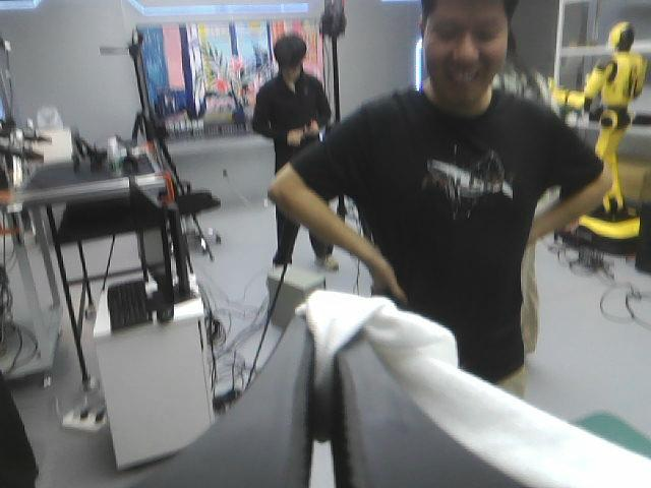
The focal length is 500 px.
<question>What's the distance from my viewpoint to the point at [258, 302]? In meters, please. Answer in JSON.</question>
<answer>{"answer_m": 3.230}</answer>
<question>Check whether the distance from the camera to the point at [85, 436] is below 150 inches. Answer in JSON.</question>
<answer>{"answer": true}</answer>
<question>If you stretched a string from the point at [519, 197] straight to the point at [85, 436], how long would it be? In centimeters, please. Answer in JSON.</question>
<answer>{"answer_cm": 218.3}</answer>
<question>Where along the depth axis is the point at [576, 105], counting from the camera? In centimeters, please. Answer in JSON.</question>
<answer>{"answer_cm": 389.0}</answer>
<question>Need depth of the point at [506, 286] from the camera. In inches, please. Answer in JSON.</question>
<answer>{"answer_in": 41.6}</answer>
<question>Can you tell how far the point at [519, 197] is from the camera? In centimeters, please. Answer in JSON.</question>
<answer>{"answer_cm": 97.4}</answer>
